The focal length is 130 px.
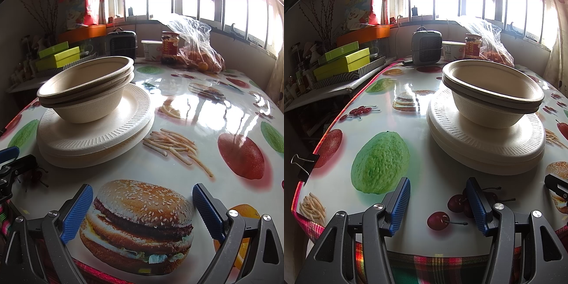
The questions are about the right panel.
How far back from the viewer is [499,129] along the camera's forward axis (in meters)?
0.15

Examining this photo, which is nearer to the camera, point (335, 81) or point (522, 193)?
point (522, 193)

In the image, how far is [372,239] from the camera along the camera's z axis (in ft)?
0.16

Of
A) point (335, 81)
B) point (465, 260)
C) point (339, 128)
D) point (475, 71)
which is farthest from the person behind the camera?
point (335, 81)

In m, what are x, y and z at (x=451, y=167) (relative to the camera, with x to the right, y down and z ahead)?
(0.027, 0.027, 0.137)

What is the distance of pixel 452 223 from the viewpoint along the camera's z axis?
0.10 m

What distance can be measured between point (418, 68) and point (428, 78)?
11.8 cm

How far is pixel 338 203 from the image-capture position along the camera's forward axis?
11.2 cm

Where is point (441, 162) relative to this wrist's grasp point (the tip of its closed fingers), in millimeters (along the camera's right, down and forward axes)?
(7, -17, 14)

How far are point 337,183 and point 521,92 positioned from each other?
0.886ft

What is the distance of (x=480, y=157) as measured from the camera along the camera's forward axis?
0.386 feet

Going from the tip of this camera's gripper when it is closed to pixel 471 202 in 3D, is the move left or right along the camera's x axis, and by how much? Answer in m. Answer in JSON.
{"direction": "right", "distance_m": 0.025}

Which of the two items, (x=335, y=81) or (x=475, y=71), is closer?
(x=475, y=71)

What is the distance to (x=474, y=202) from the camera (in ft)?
0.29

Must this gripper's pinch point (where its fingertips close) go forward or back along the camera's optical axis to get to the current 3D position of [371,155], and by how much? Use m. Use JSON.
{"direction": "forward", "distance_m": 0.027}

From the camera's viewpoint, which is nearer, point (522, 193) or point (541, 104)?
point (522, 193)

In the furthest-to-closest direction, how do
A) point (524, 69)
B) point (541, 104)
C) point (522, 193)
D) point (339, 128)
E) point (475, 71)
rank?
1. point (524, 69)
2. point (541, 104)
3. point (339, 128)
4. point (475, 71)
5. point (522, 193)

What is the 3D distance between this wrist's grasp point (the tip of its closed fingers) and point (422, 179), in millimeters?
15

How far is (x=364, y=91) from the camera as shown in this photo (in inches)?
11.66

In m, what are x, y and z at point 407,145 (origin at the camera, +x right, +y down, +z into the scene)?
(-0.022, 0.004, 0.164)

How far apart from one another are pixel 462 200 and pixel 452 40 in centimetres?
80.7

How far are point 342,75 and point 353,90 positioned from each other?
0.396 feet

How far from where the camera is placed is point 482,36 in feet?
1.34

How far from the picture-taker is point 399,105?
9.07 inches

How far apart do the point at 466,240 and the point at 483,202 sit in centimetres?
4.3

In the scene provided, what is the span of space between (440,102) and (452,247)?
16.8 centimetres

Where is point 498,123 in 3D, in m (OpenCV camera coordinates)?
(0.082, -0.021, 0.135)
